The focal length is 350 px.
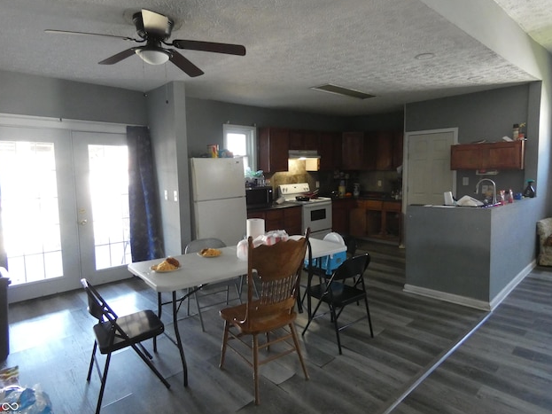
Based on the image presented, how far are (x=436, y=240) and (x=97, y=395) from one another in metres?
3.40

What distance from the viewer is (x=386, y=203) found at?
255 inches

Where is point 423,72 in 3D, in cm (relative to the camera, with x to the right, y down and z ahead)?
(168, -153, 390)

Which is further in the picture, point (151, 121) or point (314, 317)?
point (151, 121)

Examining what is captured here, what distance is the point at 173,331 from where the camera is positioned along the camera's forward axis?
10.4 feet

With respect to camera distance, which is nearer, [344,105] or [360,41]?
[360,41]

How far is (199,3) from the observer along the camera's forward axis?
224 centimetres

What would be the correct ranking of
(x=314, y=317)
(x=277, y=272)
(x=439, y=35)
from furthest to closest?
(x=314, y=317) → (x=439, y=35) → (x=277, y=272)

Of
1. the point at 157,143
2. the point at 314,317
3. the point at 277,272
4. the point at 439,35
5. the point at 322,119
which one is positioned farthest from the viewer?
the point at 322,119

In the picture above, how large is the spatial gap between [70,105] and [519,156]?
570 centimetres

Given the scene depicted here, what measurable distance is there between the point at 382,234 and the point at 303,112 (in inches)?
110

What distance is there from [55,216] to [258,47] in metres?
3.13

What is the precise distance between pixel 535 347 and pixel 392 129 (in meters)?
4.87

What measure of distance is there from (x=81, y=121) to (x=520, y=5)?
16.2 feet

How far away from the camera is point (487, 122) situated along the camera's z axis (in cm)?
507

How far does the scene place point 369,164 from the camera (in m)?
7.00

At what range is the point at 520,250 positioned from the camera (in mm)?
4329

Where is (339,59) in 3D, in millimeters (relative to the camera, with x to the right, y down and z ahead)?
(623, -1437, 3367)

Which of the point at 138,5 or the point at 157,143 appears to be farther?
the point at 157,143

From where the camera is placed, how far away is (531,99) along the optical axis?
462 cm

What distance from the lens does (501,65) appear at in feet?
12.1

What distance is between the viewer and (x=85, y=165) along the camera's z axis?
432cm

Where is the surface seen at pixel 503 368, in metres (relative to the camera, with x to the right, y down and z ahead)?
(1.66, 1.18, 2.51)
